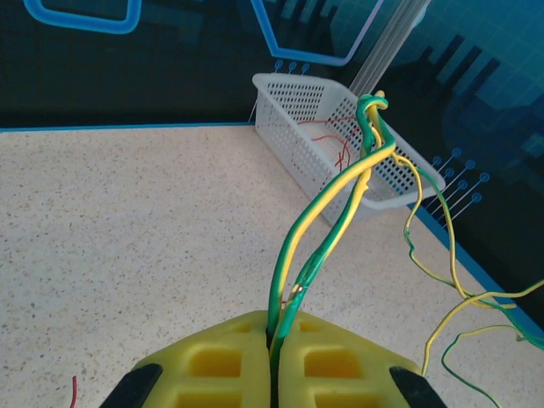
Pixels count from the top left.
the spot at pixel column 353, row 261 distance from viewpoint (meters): 0.55
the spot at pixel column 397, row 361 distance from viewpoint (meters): 0.06
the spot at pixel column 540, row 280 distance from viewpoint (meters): 0.62
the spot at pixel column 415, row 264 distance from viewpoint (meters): 0.60
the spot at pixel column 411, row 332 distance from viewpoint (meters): 0.49
